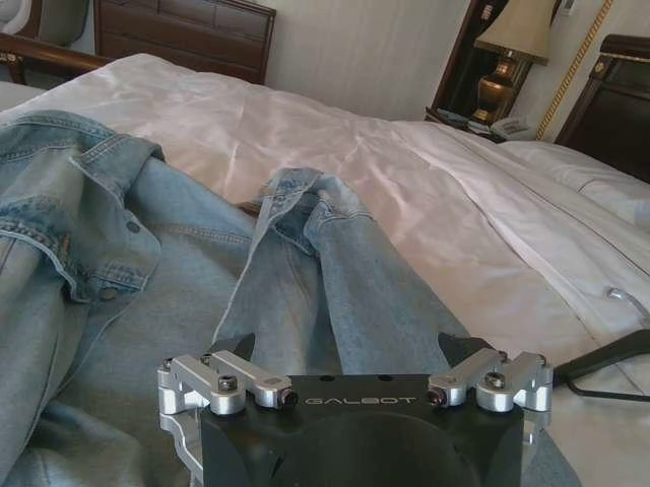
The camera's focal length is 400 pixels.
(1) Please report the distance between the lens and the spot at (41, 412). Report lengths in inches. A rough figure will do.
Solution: 12 inches
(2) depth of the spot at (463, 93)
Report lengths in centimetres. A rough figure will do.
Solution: 370 centimetres
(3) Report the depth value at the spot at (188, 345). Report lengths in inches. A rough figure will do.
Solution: 15 inches
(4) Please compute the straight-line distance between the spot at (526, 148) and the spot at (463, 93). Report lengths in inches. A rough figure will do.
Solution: 84 inches
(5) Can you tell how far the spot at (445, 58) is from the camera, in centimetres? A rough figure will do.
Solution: 366 centimetres
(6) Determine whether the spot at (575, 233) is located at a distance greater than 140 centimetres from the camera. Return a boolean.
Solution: false
